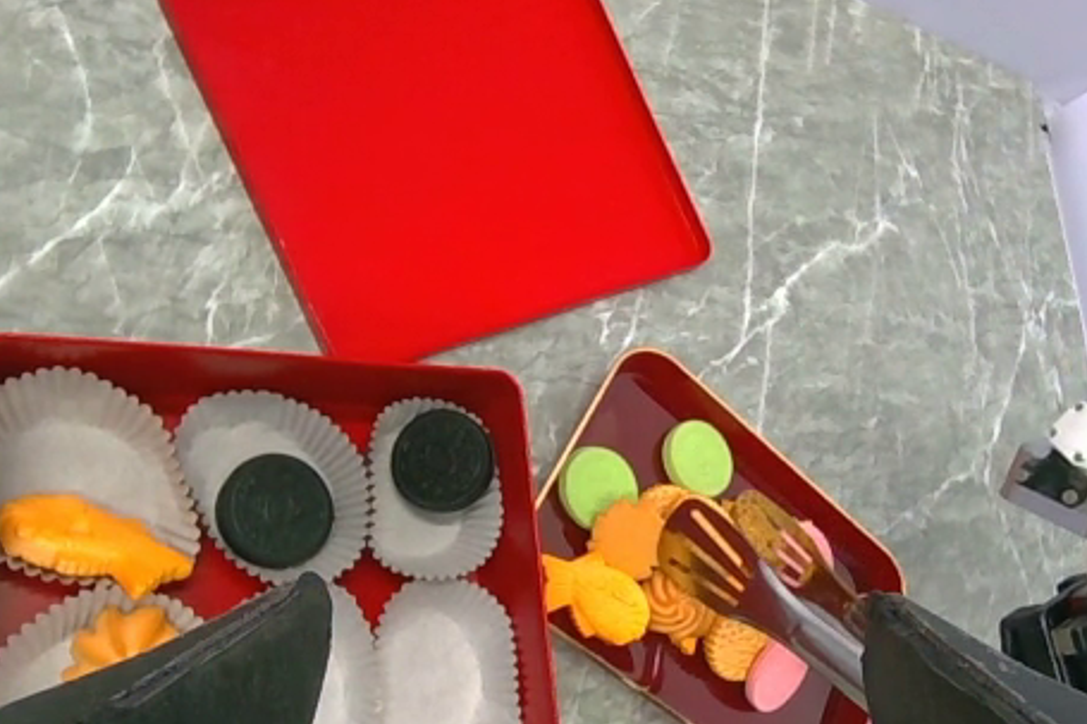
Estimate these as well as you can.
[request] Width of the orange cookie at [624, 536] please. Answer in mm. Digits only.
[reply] 33
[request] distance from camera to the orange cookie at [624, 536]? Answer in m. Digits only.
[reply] 0.461
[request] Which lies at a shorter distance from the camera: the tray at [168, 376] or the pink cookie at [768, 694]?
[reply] tray
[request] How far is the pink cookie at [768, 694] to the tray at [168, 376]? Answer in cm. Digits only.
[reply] 32.6
